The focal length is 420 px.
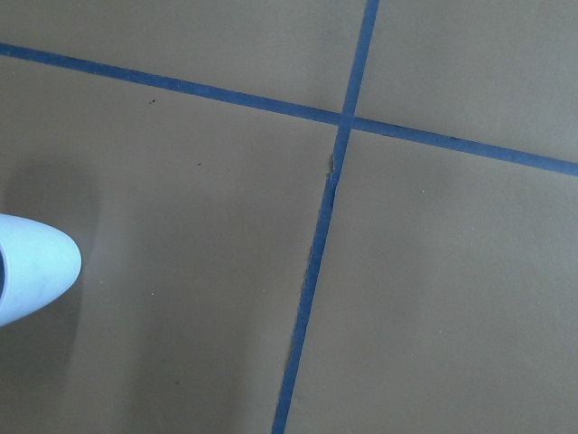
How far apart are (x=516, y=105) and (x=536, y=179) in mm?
63

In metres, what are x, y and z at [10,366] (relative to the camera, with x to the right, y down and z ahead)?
(-0.229, 0.124, 0.340)

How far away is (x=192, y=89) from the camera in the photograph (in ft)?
1.134

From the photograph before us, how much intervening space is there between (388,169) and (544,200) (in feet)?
0.420

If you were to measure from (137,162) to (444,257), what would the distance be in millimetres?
262

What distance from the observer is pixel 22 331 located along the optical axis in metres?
0.341

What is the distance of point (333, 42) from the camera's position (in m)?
0.345

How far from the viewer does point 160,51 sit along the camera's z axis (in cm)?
34.8

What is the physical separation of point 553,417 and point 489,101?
0.259 meters

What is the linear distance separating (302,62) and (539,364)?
31.1 centimetres

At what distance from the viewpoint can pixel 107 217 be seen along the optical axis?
0.343 metres

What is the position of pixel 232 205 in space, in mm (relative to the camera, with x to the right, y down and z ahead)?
(-47, -8, 342)

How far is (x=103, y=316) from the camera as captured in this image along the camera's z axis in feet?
1.118

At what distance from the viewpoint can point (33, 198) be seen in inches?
13.57

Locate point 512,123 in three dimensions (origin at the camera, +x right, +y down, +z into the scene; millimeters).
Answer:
(181, -75, 341)

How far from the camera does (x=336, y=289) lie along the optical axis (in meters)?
0.338

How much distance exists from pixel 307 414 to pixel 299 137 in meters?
0.224

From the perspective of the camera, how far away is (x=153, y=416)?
0.337 m
